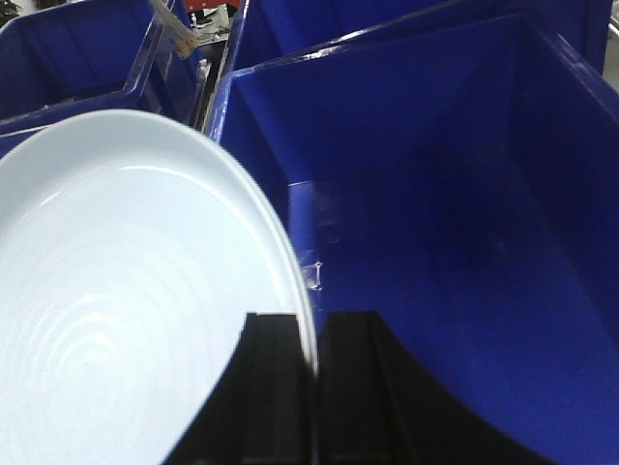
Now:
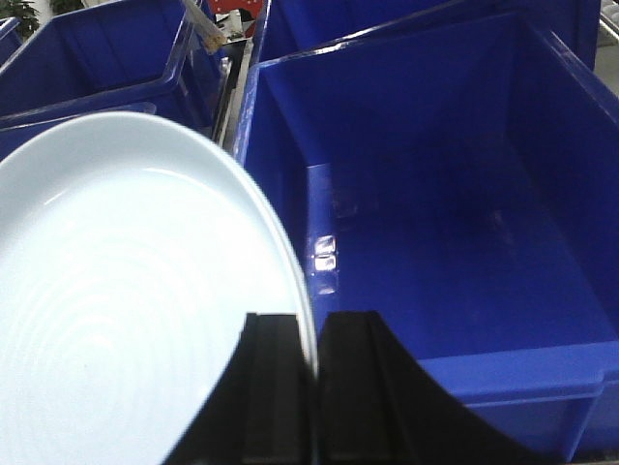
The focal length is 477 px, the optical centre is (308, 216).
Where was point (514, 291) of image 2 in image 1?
[522, 336]
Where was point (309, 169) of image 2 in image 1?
[291, 186]
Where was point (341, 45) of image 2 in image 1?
[324, 51]
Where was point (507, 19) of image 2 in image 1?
[509, 22]
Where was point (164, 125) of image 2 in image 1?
moved
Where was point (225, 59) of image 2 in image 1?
[204, 61]
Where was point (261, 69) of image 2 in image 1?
[234, 79]
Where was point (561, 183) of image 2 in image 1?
[573, 210]
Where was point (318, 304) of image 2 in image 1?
hidden
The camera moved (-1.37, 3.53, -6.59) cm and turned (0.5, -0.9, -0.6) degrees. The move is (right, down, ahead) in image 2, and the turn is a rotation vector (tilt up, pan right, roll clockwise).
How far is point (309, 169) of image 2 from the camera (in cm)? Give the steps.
Same point in image 1: (291, 186)
Lens distortion: small
Corrected for the turn = (291, 186) rotated by (-0.5, 0.9, 0.6) degrees = (299, 190)
Parallax in y = 190 - 169 = 21 px
Pixels from centre = 190 - 216 = -26 px
Depth = (focal length * move down - pixels from centre * move ahead) / parallax = (477 * 3.53 - (-26) * (-6.59)) / 21 = (1683.81 - 171.34) / 21 = 1512.47 / 21 = 72.0 cm
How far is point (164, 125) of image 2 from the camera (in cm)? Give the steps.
Same point in image 1: it moved, so can't triangulate
Estimated depth: about 14.0 cm
